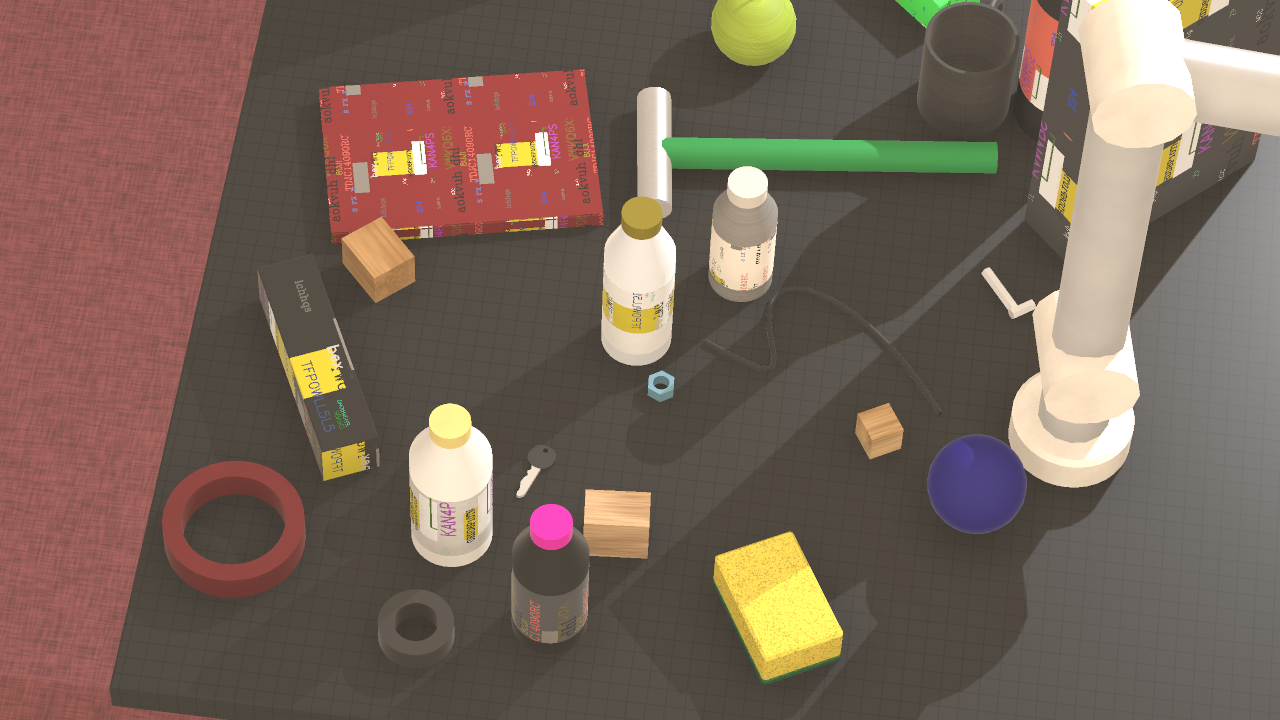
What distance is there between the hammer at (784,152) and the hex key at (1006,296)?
0.21 m
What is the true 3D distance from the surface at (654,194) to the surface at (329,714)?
0.51 m
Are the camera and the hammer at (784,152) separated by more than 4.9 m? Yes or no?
No
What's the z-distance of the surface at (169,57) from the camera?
4.44 m
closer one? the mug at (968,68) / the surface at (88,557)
The mug at (968,68)
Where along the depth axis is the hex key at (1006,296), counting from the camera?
3.19 m
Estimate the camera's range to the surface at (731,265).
3.15 m
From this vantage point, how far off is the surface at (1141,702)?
3.00 m
